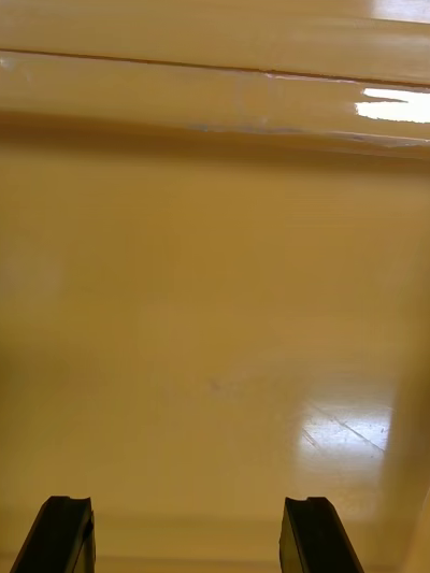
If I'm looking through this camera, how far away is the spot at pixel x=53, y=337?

About 216 millimetres.

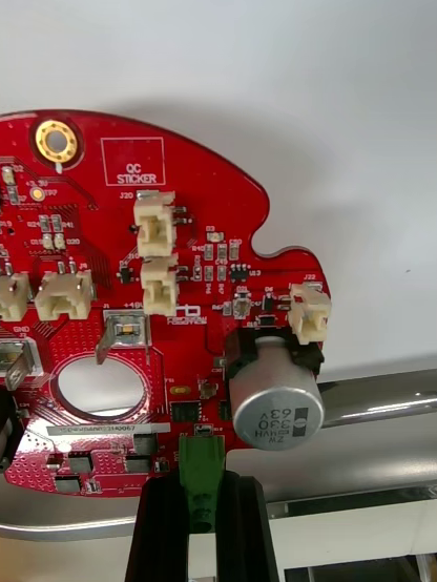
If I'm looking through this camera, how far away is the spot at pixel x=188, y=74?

About 82 millimetres.

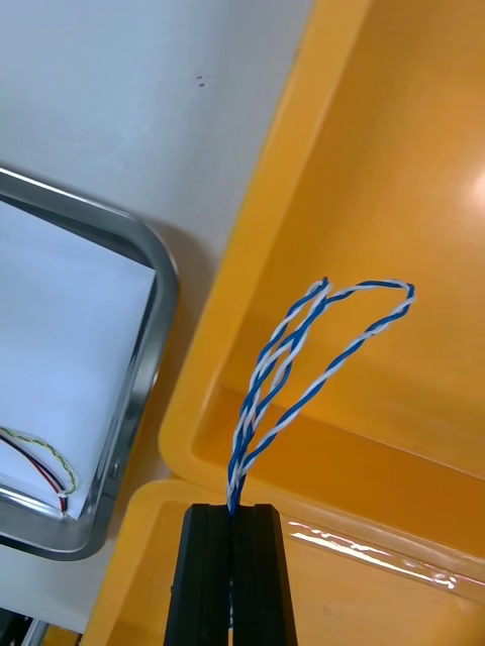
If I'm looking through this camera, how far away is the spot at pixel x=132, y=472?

About 285 millimetres.

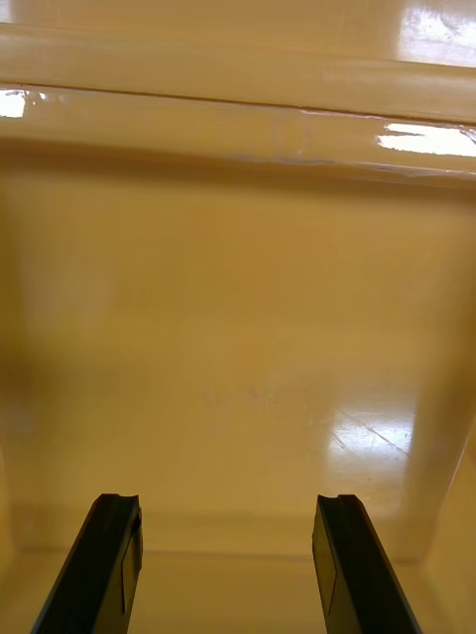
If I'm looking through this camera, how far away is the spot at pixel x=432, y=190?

About 195 millimetres.

